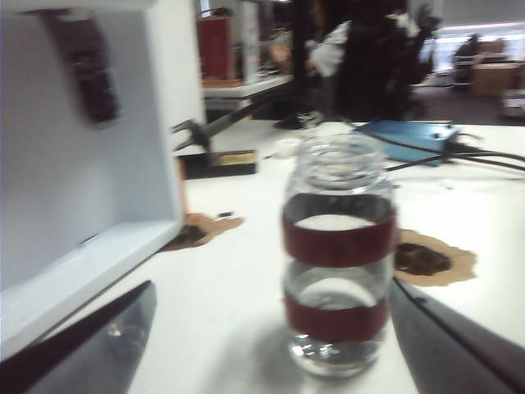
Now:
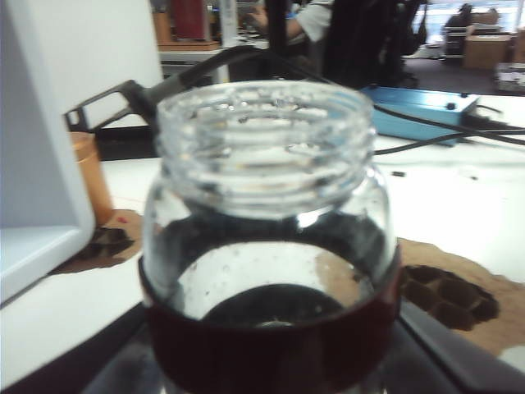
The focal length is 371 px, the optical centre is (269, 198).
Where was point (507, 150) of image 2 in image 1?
[479, 168]
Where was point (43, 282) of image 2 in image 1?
[154, 257]
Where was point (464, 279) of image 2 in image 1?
[432, 249]
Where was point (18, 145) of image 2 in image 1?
[146, 167]
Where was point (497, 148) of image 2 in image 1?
[471, 167]
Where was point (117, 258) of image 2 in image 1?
[199, 243]
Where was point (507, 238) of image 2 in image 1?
[466, 226]
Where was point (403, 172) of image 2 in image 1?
[399, 185]
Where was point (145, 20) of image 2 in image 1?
[192, 70]
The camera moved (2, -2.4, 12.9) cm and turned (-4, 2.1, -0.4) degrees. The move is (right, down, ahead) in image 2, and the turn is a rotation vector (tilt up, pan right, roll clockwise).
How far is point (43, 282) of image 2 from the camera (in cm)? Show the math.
Same point in image 1: (154, 257)
Lens distortion: small
Without the rotation = (154, 257) rotated by (4, -2.1, 0.4) degrees = (140, 230)
Shift in x = 140 - 43 = 97 px
Pixels from centre = 140 - 269 = -129 px
Depth = (focal length * move right - pixels from centre * move ahead) / shift = (371 * 2 - (-129) * 12.9) / 97 = (742 - (-1664.1)) / 97 = 2406.1 / 97 = 24.8 cm
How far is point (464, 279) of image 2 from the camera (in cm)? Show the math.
Same point in image 1: (432, 249)
Lens distortion: small
Without the rotation = (432, 249) rotated by (4, -2.1, 0.4) degrees = (415, 223)
Shift in y = 223 - 279 = -56 px
Pixels from centre = 223 - 198 = 25 px
Depth = (focal length * move down - pixels from centre * move ahead) / shift = (371 * (-2.4) - 25 * 12.9) / (-56) = (-890.4 - 322.5) / (-56) = -1212.9 / (-56) = 21.7 cm
